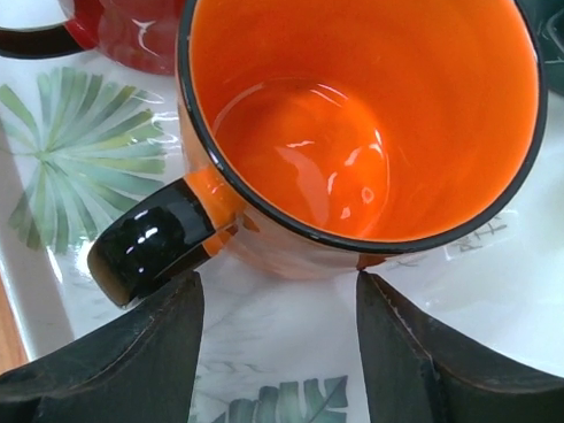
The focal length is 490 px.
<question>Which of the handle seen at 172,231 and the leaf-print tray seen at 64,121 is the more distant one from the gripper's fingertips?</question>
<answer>the leaf-print tray</answer>
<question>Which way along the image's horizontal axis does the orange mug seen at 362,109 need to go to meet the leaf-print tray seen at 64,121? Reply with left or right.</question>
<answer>left</answer>
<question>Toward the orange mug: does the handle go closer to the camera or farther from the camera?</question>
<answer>farther</answer>
